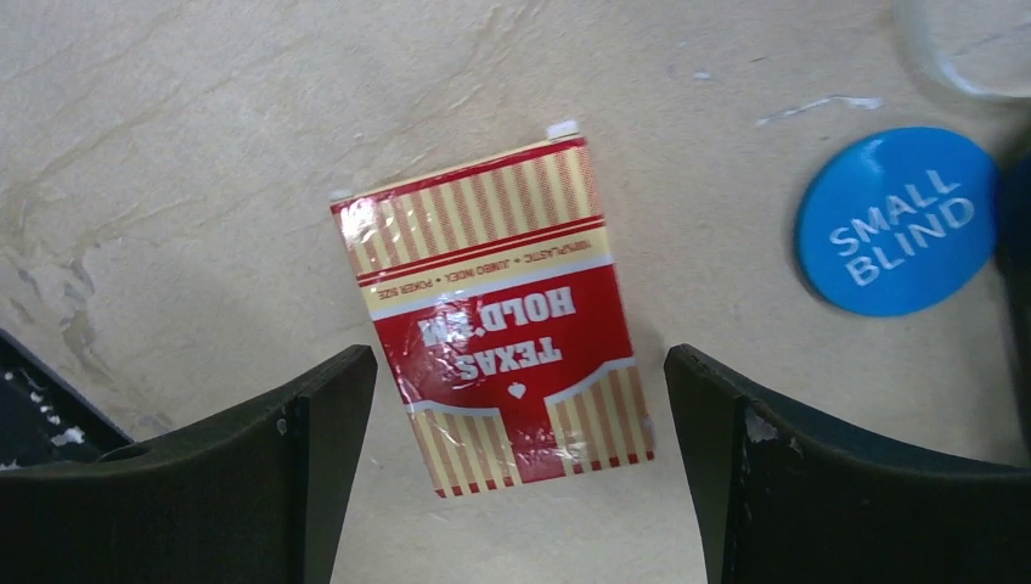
**Question:** Does a 7 cm opening suffice to grasp the blue button at 896,213 across its width?
A. No B. Yes
**Answer:** B. Yes

**Question:** Estimate depth: the blue button at 896,213.
A. 2 cm B. 4 cm C. 14 cm D. 7 cm
**Answer:** C. 14 cm

